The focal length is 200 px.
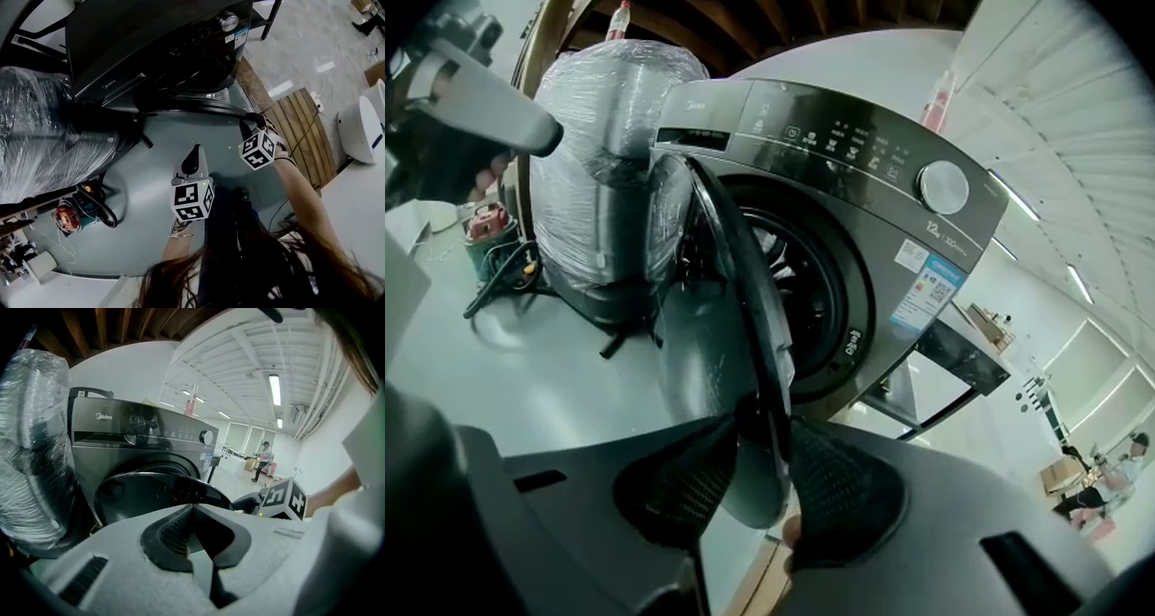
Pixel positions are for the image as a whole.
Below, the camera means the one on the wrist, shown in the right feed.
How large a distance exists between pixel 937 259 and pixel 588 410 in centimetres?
97.1

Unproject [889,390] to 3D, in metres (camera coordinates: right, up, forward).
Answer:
(0.638, -0.432, 0.947)

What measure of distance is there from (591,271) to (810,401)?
2.690ft

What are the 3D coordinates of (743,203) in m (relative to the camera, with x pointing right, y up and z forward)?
(-0.040, 0.162, 0.291)

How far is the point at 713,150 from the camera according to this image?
0.874 feet

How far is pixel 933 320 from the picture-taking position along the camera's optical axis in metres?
0.259

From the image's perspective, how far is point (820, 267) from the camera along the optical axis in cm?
29.9

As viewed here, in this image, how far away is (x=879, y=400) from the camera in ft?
2.862

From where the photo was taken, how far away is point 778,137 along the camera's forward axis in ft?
0.743

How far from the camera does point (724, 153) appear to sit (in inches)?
10.30

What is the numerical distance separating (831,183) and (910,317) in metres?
0.216

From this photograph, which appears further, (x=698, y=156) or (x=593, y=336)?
(x=593, y=336)

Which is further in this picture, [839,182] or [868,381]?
[868,381]

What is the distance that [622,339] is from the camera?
0.733 meters

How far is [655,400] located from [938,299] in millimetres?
816

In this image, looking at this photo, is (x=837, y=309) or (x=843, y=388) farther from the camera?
(x=843, y=388)

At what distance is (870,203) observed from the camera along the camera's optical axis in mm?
225

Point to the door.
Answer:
(730, 309)
